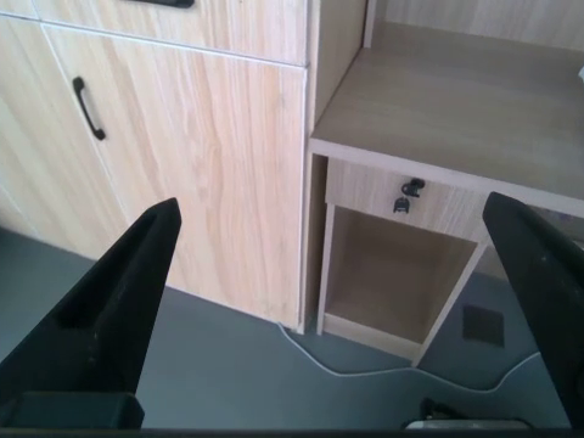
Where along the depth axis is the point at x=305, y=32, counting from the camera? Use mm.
It's roughly 478 millimetres from the lens.
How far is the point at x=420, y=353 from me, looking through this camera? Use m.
Depth: 0.931 metres.
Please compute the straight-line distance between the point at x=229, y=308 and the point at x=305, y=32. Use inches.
About 30.3 inches, straight-line.
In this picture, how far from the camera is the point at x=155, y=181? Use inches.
About 29.3 inches.
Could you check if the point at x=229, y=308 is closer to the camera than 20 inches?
No.
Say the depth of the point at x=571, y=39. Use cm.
It's 74.1 centimetres away.
